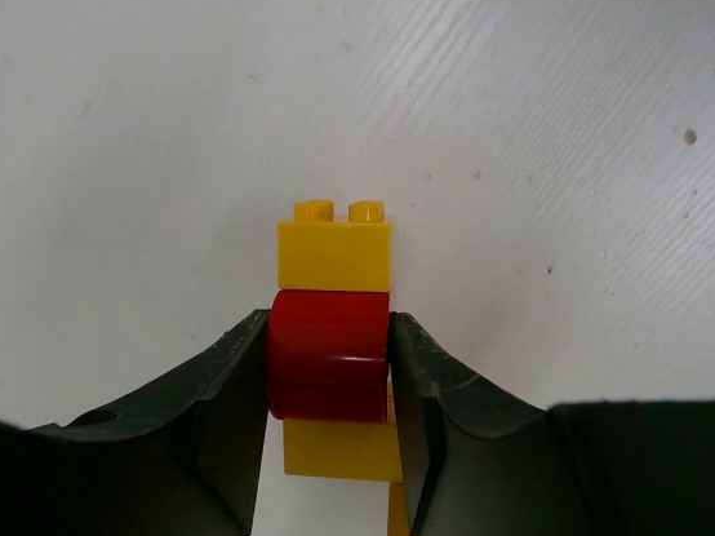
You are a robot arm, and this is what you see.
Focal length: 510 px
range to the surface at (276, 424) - 23.9 centimetres
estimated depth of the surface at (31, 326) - 24.9 centimetres
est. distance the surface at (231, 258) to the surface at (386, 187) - 7.6 centimetres
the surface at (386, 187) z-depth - 21.0 centimetres
